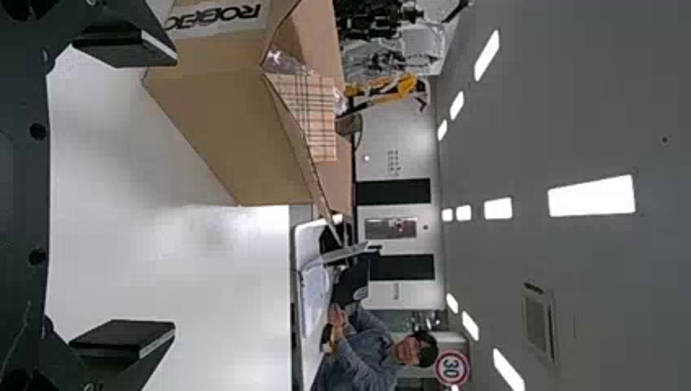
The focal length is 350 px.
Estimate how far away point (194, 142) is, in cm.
37.3
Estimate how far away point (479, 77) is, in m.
5.984
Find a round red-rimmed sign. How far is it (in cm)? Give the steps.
Location: (452, 367)
Edges: (435, 368), (468, 368)
Apparent size = 468 - 435 = 33 px
Physical size ≈ 42.9 cm
Distance = focal length * physical size / apparent size = 350 * 42.9 / 33 = 455.0 cm
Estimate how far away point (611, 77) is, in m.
2.609
